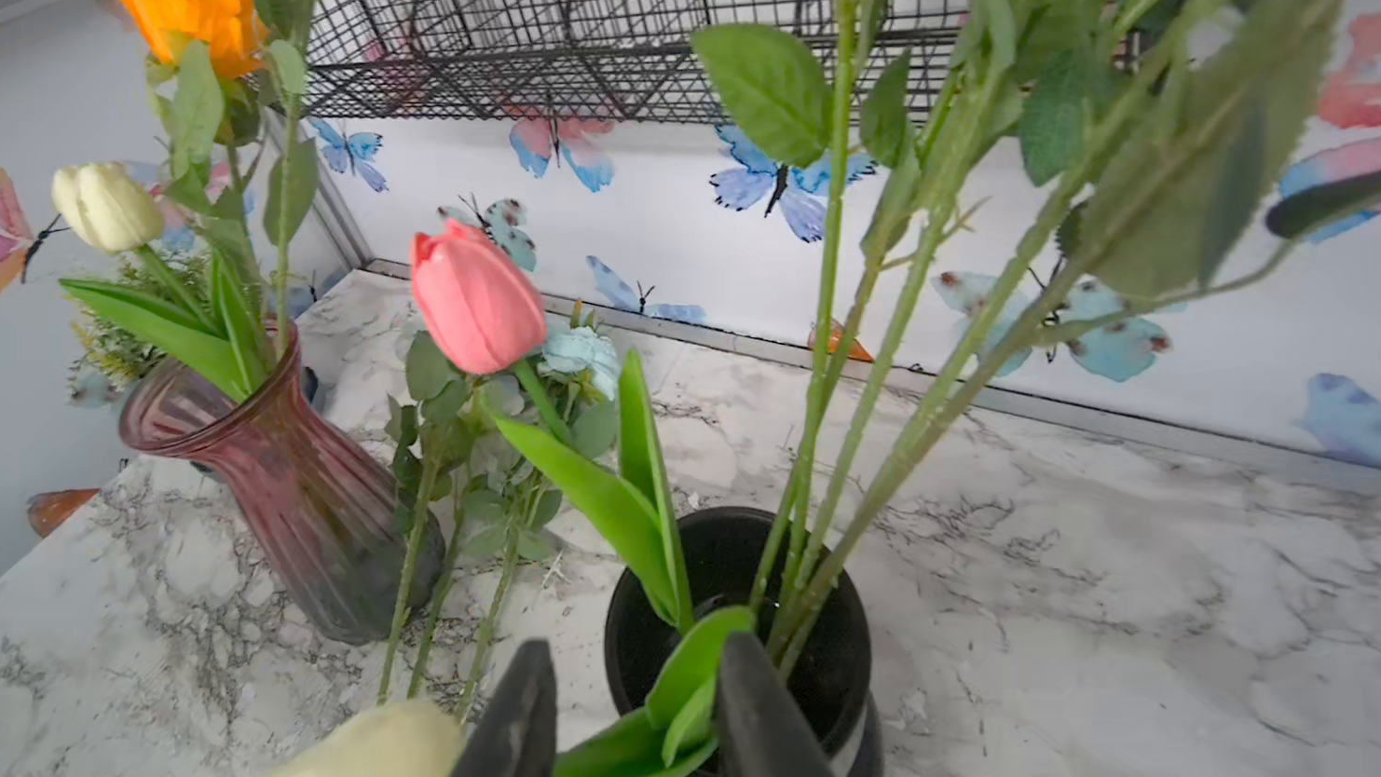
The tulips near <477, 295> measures 33mm across.
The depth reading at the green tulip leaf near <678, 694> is 160mm.
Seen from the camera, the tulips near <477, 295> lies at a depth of 183mm.
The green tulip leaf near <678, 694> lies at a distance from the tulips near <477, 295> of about 113mm.
